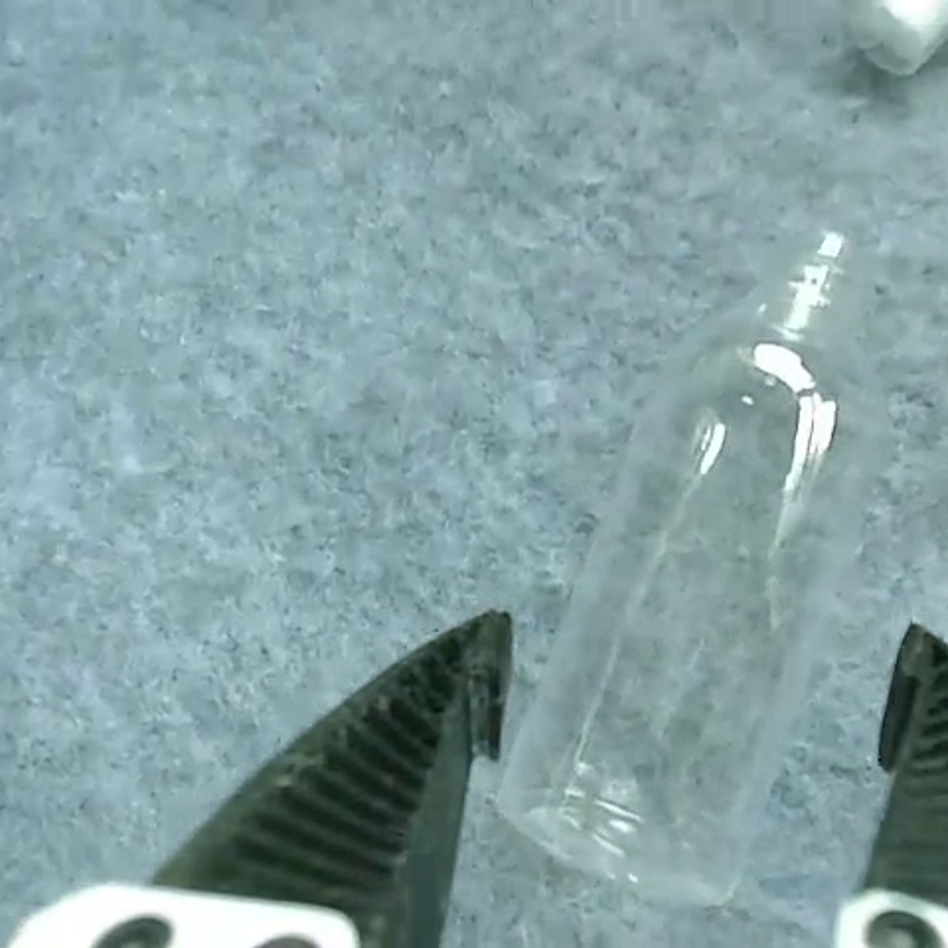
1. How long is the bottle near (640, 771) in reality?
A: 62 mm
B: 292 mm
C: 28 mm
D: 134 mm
D
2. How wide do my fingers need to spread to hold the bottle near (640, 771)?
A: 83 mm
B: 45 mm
B
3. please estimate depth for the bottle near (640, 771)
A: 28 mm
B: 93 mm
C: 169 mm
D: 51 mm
C
